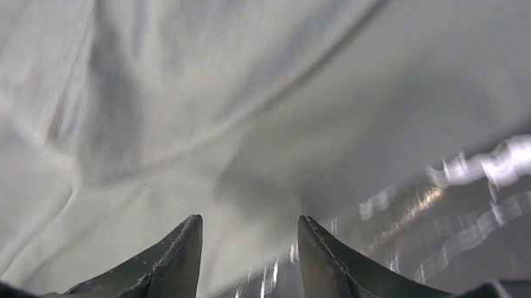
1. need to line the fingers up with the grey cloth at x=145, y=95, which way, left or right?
Left.
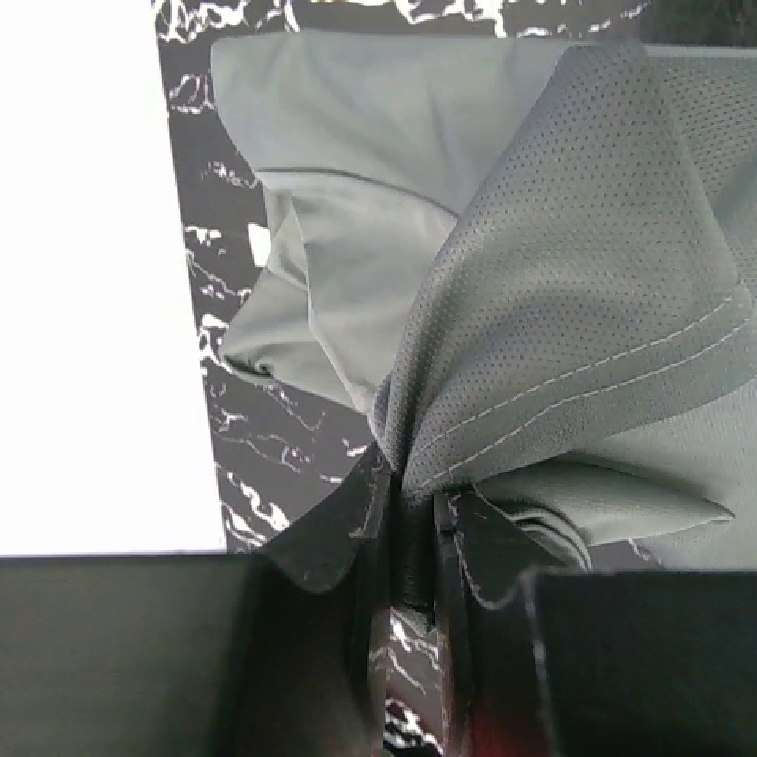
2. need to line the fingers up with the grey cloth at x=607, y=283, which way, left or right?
Right.
